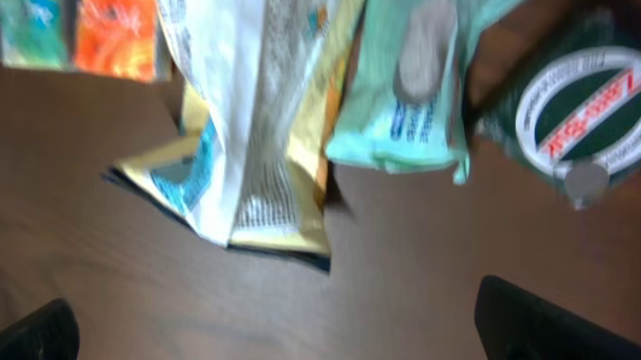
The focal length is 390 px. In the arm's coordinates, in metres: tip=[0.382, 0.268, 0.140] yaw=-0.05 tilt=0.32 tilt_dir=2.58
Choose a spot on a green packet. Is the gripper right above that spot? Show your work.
Green packet: pixel (569, 117)
Going straight down, the gripper lands at: (334, 171)
Offset right in the image: about 0.103 m
Offset up in the image: about 0.038 m
Image right, in the arm's axes = (cos(yaw), sin(yaw)) = (cos(-0.05), sin(-0.05)) = (0.999, -0.050)
Image up, in the arm's axes = (-sin(yaw), cos(yaw)) = (0.050, 0.999)
Move = offset right * image right + offset up * image up = 0.103 * (0.999, -0.050) + 0.038 * (0.050, 0.999) = (0.105, 0.033) m
Goal = tip + move = (0.382, 0.268) + (0.105, 0.033) = (0.487, 0.301) m
Length of the move = sqrt(0.105^2 + 0.033^2) = 0.110 m
Lined up (within 0.02 m)? 0.110 >= 0.02, so no
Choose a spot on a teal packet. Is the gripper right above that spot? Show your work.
Teal packet: pixel (437, 0)
Going straight down, the gripper lands at: (334, 171)
Offset right in the image: about 0.043 m
Offset up in the image: about 0.086 m
Image right, in the arm's axes = (cos(yaw), sin(yaw)) = (cos(-0.05), sin(-0.05)) = (0.999, -0.050)
Image up, in the arm's axes = (-sin(yaw), cos(yaw)) = (0.050, 0.999)
Move = offset right * image right + offset up * image up = 0.043 * (0.999, -0.050) + 0.086 * (0.050, 0.999) = (0.047, 0.084) m
Goal = tip + move = (0.382, 0.268) + (0.047, 0.084) = (0.429, 0.352) m
Length of the move = sqrt(0.047^2 + 0.084^2) = 0.096 m
Lined up (within 0.02 m)? 0.096 >= 0.02, so no
